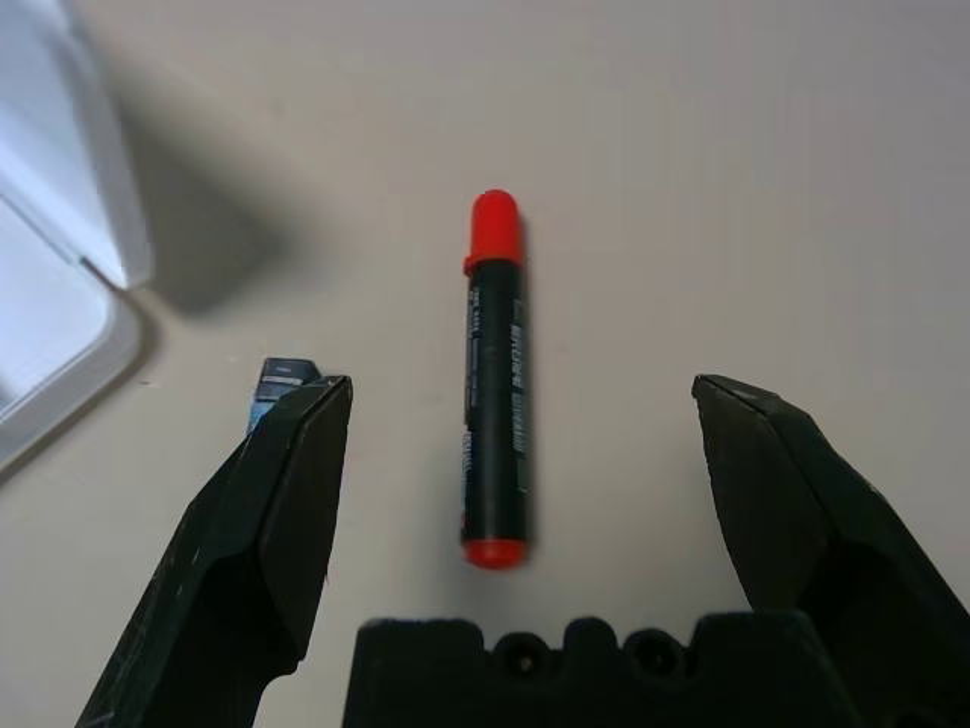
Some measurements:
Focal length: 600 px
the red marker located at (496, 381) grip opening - 1.9 cm
